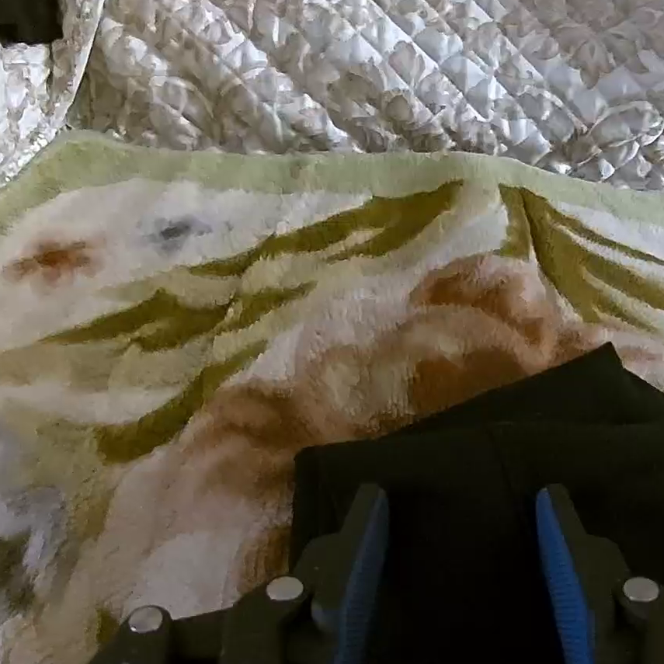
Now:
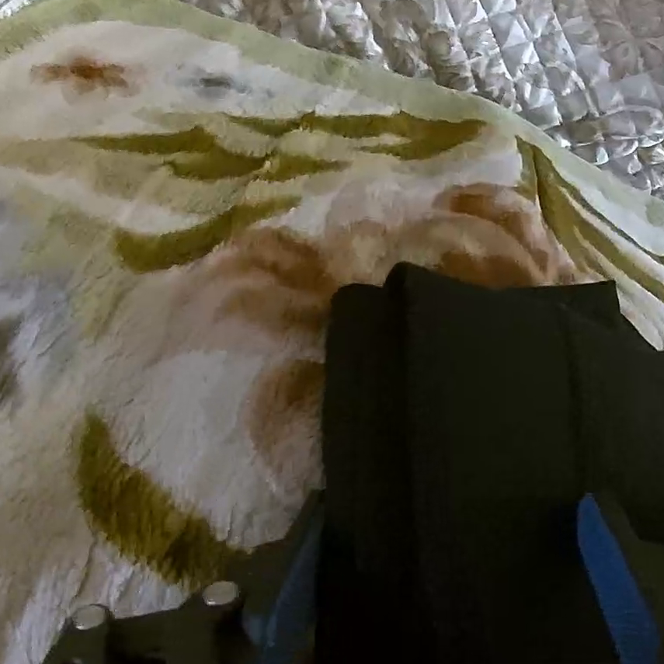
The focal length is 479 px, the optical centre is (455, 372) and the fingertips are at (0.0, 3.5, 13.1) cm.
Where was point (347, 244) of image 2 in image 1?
[318, 379]
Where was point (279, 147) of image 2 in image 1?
[241, 288]
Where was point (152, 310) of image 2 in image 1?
[140, 500]
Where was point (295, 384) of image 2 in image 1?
[273, 553]
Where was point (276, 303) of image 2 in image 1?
[251, 468]
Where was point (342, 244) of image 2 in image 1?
[313, 381]
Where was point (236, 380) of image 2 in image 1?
[219, 559]
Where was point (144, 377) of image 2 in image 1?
[139, 569]
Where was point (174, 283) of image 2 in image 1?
[157, 467]
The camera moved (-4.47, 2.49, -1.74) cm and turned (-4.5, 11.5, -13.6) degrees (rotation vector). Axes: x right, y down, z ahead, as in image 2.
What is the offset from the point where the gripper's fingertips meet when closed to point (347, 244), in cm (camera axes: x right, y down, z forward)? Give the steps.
Match in image 1: (318, 379)
Lens distortion: small
With the camera's turn undone = (318, 379) rotated by (4.5, -11.5, 13.6) degrees = (213, 293)
Shift in x = 213 - 347 = -134 px
Pixels from centre = 213 - 455 = -242 px
Depth = (focal length * move right - pixels from centre * move ahead) / shift = (479 * (-4.47) - (-242) * (-1.74)) / (-134) = (-2141.13 - 421.08) / (-134) = -2562.21 / (-134) = 19.1 cm
Right of the camera ≈ -4.5 cm
Down from the camera ≈ -5.4 cm
From the fingertips = (right, down, depth) - fingertips = (-4.5, -5.4, 19.1) - (0.0, 3.5, 13.1) = (-4.5, -8.9, 6.0) cm
Would the fingertips close on that exact spot? no
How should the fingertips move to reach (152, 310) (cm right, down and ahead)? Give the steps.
Match in image 1: (140, 500)
Lens distortion: too large to triangulate
Depth ≈ 13.0 cm
Right of the camera ≈ -9.7 cm
Down from the camera ≈ -2.0 cm
From the fingertips = (right, down, depth) - fingertips = (-9.7, -2.0, 13.0) - (0.0, 3.5, 13.1) = (-9.7, -5.5, -0.1) cm
Would the fingertips close on that exact spot? no
